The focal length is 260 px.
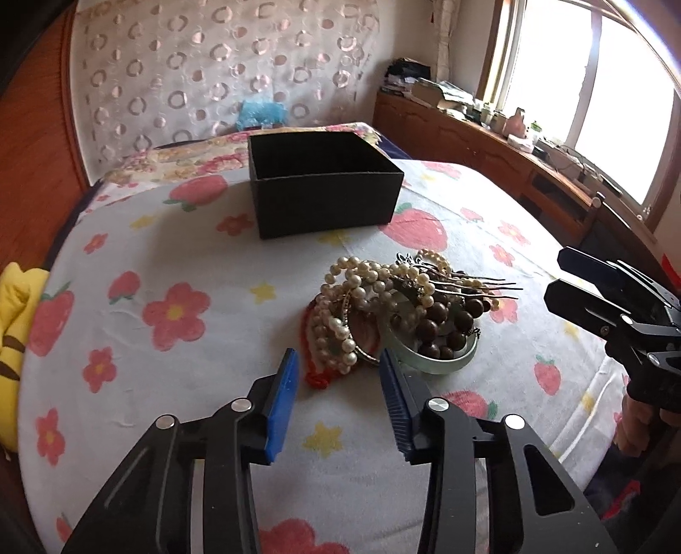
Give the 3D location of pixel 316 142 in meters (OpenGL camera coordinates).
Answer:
(-0.028, 0.172, -0.270)

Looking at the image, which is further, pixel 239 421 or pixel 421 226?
pixel 421 226

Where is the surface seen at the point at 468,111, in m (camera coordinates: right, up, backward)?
(0.892, 1.240, -1.340)

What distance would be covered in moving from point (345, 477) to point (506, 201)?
44.2 centimetres

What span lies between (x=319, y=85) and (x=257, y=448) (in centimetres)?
220.9

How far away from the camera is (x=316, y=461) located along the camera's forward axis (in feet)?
0.367

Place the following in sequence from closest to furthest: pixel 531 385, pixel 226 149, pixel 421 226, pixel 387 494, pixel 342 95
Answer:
pixel 387 494, pixel 531 385, pixel 421 226, pixel 226 149, pixel 342 95

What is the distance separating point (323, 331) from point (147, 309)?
0.132m

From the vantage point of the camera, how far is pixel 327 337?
150mm

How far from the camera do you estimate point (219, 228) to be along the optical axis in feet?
0.719

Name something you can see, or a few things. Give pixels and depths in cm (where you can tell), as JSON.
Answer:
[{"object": "red bead strand", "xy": [317, 375]}, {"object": "hairpins", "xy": [477, 286], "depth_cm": 16.9}, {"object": "tablecloth", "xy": [192, 362], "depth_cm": 13.6}]

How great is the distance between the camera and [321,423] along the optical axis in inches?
4.96

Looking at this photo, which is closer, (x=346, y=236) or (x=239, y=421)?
(x=239, y=421)

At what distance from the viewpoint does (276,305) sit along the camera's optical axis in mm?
172

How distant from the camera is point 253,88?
1.431 metres

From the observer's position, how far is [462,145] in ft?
4.162

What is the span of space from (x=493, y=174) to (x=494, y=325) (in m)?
1.372

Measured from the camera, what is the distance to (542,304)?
0.682 feet
